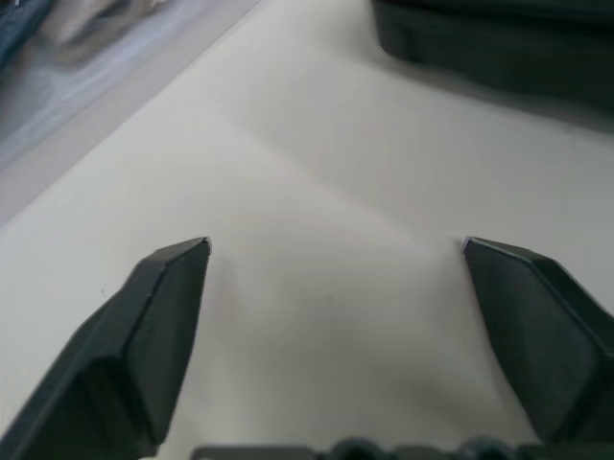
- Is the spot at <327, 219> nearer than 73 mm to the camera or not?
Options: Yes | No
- No
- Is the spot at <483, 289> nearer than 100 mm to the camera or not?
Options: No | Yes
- Yes
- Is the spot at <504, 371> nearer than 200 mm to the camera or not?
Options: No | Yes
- Yes
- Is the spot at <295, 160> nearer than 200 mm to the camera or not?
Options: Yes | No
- Yes
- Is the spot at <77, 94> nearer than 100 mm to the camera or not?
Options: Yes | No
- No
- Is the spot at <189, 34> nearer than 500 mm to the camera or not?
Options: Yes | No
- Yes
